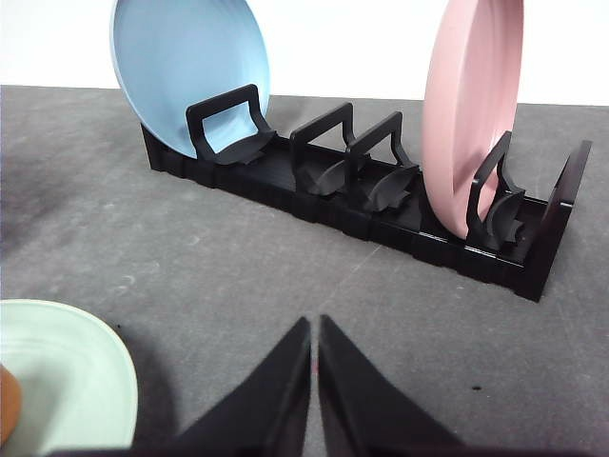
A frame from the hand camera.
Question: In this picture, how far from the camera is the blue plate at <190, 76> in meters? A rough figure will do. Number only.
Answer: 0.46

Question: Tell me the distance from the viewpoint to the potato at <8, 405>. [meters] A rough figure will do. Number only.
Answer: 0.21

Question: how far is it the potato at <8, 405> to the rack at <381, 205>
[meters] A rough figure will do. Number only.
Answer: 0.29

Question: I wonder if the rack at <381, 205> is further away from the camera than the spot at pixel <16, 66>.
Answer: nope

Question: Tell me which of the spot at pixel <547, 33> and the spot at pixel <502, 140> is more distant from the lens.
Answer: spot at pixel <547, 33>

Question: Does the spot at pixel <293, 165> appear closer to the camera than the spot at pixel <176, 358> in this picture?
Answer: nope

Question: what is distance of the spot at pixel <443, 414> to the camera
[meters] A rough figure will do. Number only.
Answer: 0.23

